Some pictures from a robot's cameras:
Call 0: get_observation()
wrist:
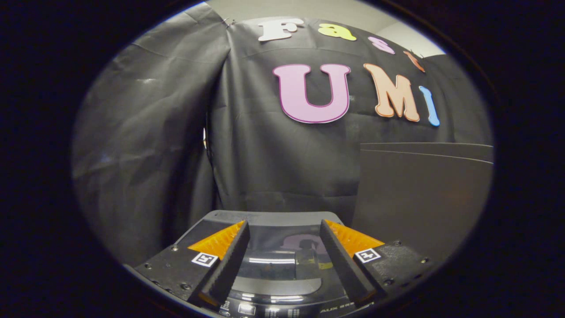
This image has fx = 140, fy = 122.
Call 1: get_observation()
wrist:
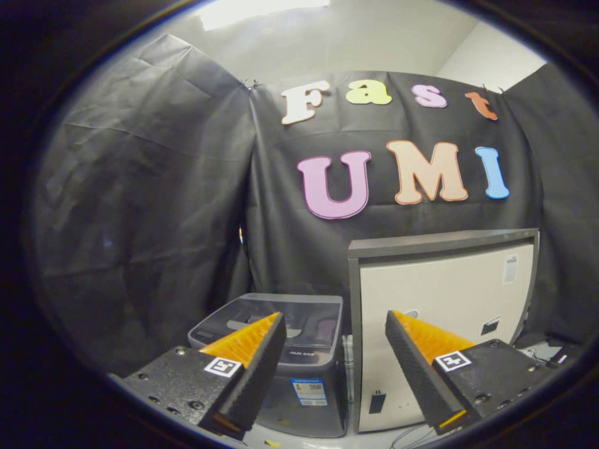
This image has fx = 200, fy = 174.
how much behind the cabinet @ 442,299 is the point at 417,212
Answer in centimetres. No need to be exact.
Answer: 46 centimeters behind.
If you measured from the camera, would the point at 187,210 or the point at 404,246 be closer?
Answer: That's the point at 404,246.
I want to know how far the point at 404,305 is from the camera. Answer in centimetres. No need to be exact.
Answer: 26 centimeters or so.
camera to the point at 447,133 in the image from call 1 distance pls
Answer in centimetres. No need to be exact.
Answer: About 68 centimeters from the camera.
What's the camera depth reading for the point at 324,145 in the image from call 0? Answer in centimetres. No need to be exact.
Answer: Close to 50 centimeters.
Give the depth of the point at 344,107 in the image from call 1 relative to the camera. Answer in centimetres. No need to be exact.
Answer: Somewhere near 84 centimeters.
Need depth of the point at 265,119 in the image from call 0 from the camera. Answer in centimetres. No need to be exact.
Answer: 49 centimeters from the camera.
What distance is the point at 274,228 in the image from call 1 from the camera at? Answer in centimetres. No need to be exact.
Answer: I'd say 87 centimeters.
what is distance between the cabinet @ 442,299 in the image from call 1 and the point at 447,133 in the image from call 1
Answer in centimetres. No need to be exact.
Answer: I'd say 90 centimeters.
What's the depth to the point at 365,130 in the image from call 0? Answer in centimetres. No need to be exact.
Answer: Estimated at 48 centimeters.
